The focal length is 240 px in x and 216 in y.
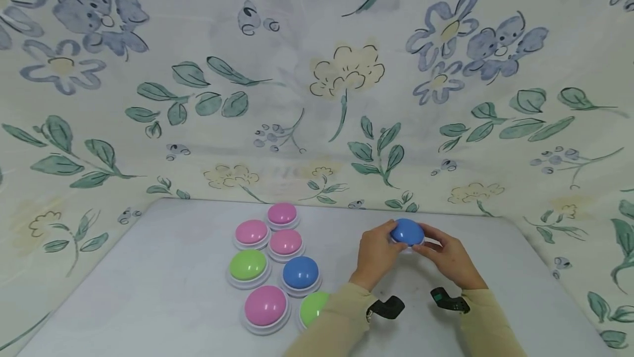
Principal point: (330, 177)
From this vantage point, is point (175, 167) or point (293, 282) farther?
point (175, 167)

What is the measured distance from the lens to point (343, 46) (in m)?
0.400

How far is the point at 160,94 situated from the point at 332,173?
0.381 metres

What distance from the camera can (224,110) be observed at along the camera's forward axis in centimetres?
46.8

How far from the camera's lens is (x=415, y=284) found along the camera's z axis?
51.0 cm

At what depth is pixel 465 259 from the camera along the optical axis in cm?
44.4

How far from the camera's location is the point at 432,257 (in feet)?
1.546

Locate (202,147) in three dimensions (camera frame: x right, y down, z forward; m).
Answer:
(-0.287, -0.074, 0.536)

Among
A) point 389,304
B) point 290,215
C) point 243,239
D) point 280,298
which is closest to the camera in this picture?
point 389,304

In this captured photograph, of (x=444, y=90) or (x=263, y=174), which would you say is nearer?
(x=444, y=90)

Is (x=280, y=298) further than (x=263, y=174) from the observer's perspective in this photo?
No

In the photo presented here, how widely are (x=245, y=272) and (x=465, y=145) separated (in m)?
0.556

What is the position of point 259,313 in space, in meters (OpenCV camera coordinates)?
(-0.126, 0.264, 0.420)

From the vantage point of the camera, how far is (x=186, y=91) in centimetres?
44.1

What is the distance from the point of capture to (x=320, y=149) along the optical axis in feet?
1.775

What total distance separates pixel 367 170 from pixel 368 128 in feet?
0.417

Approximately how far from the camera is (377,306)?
391 mm

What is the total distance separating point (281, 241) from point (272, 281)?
96mm

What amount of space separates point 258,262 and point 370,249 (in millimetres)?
241

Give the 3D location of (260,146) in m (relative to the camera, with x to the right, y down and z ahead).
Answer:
(-0.157, -0.076, 0.535)

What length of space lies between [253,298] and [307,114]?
396 millimetres

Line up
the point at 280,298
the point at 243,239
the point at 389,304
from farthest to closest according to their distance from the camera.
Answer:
the point at 243,239
the point at 280,298
the point at 389,304

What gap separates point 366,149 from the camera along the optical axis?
0.531m
